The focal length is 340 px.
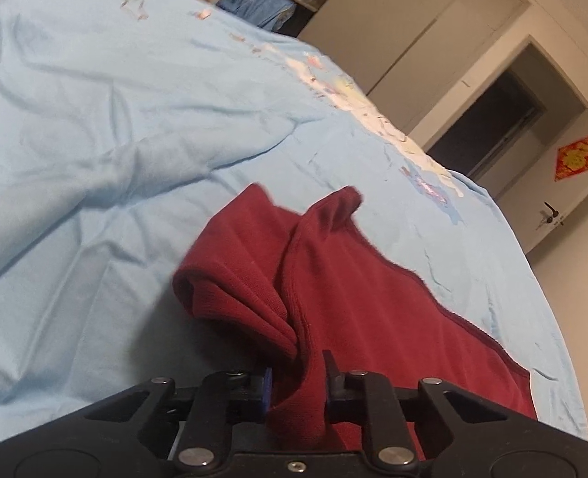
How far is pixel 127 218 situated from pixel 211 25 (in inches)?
34.20

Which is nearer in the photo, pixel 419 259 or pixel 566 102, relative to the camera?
pixel 419 259

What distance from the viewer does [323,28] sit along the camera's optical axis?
2.621 meters

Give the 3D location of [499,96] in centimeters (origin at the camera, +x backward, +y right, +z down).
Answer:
(-350.7, 256.4, -187.8)

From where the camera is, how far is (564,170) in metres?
2.069

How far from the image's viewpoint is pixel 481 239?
2.766 ft

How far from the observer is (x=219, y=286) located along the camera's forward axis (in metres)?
0.132

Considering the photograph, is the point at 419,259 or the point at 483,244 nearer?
the point at 419,259

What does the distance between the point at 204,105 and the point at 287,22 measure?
303.2cm

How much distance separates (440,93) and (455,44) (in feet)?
1.608

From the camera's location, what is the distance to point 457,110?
101.19 inches

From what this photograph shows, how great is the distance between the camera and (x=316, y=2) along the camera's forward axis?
9.088ft

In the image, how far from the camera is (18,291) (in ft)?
0.357

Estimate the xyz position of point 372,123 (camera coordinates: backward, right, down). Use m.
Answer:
(-1.161, 0.276, -0.417)

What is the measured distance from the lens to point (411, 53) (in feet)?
8.181

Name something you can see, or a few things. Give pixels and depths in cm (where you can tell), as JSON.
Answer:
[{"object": "light blue bed sheet", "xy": [65, 145], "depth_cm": 17.5}, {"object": "dark red garment", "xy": [339, 281]}]

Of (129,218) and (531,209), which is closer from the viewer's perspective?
(129,218)

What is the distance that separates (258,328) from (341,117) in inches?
31.77
